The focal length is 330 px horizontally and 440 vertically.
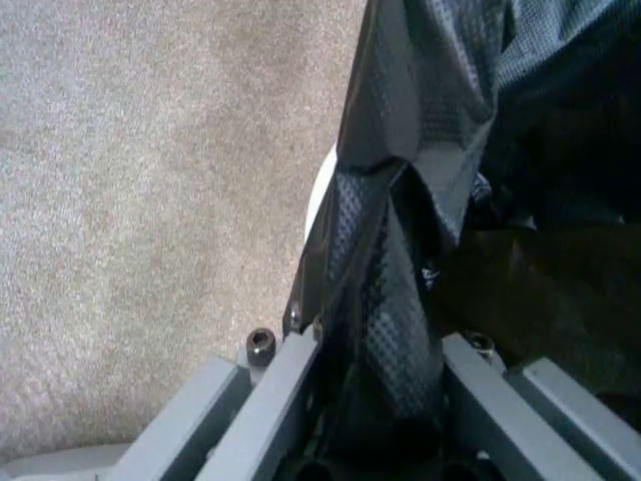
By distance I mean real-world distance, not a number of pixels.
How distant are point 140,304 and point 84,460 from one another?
140 mm

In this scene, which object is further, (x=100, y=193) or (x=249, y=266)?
(x=249, y=266)

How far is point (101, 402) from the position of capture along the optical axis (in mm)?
409

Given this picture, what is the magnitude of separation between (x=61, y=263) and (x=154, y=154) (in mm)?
132

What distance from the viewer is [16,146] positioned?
1.012ft

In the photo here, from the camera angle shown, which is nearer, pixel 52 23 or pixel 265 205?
pixel 52 23

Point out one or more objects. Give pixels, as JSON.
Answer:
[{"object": "bag", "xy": [395, 302]}]

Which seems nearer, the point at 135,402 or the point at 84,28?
the point at 84,28

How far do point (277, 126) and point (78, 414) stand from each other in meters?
0.37

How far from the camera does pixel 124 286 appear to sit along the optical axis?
39.3cm

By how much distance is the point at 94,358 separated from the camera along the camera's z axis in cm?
39.3

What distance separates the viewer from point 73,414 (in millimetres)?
394

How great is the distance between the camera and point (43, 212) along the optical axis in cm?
33.2

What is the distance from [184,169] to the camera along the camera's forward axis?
0.40 meters

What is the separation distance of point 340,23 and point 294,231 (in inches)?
9.46

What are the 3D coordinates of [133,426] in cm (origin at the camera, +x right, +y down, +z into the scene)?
(-25.0, 18.9, 43.9)

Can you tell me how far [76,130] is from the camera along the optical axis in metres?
0.33

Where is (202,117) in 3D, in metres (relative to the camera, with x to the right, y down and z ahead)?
(-0.140, -0.114, 0.397)
